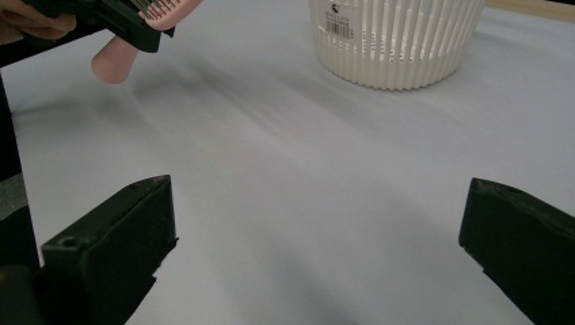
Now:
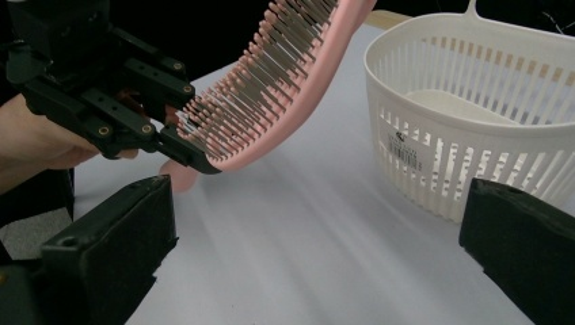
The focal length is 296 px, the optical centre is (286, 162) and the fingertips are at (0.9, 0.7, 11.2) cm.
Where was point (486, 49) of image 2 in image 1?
out of view
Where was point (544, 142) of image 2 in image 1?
out of view
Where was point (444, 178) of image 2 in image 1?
[371, 37]
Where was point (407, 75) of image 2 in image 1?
out of view
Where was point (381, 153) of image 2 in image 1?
[321, 40]
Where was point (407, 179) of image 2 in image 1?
[342, 54]
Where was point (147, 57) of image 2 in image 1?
out of view
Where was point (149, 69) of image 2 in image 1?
out of view
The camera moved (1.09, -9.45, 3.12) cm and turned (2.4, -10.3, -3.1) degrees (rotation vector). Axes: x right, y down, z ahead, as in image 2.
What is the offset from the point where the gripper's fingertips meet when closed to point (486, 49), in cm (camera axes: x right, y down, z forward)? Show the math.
Match in image 1: out of view, so can't triangulate
Depth ≈ 22.7 cm
Right of the camera ≈ 15.5 cm
Down from the camera ≈ -8.8 cm
From the fingertips = (right, down, depth) − fingertips = (15.5, -8.8, 22.7) − (0.9, 0.7, 11.2) = (14.6, -9.5, 11.5) cm
Between the fingers? no
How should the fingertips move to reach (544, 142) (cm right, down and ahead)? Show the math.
Match in image 1: out of view, so can't triangulate
Depth ≈ 14.5 cm
Right of the camera ≈ 12.8 cm
Down from the camera ≈ -1.0 cm
From the fingertips = (right, down, depth) − fingertips = (12.8, -1.0, 14.5) − (0.9, 0.7, 11.2) = (11.9, -1.7, 3.3) cm
Between the fingers? no
